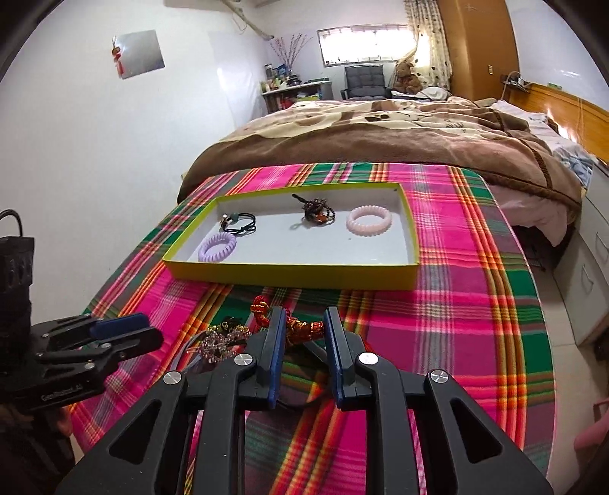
So how far away from us is the yellow tray at (289, 273) in this picture?
Answer:
205 mm
So how far away from us is the point at (484, 311) in this picture?
Answer:
153 mm
So how far away from us is the point at (448, 356) in this picture?
Answer:
139 mm
